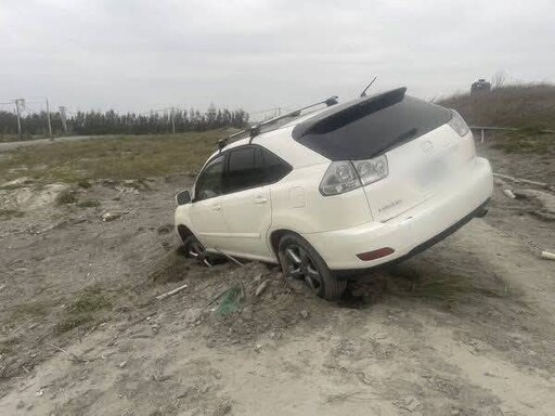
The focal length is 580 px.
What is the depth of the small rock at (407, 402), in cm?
349.8
